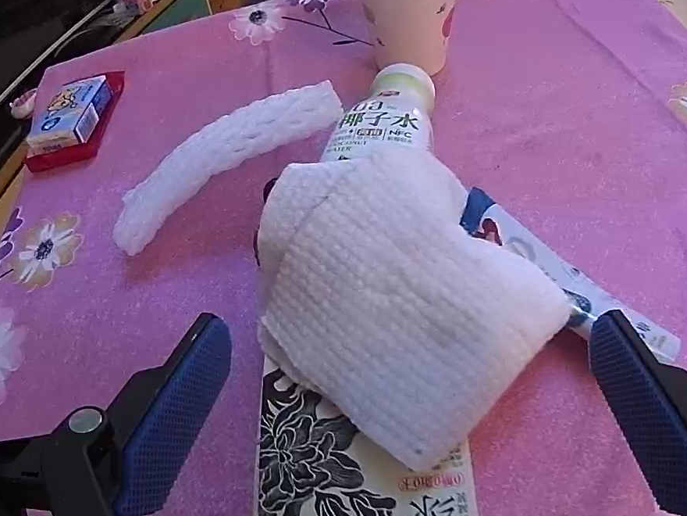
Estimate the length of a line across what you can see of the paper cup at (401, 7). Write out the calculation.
Actual size: about 6.2 cm
Edges: (360, 2), (452, 15)
Apparent size = sqrt((452 - 360)^2 + (15 - 2)^2) = 93 px
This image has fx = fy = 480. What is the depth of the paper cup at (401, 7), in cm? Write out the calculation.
Distance = focal length * actual size / apparent size = 480 * 6.2 / 93 = 32.0 cm
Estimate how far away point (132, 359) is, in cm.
19.6
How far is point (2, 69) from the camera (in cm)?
109.1
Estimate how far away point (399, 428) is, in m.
0.128
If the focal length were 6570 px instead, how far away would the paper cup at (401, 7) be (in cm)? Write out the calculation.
Distance = focal length * actual size / apparent size = 6570 * 6.2 / 93 = 438.0 cm
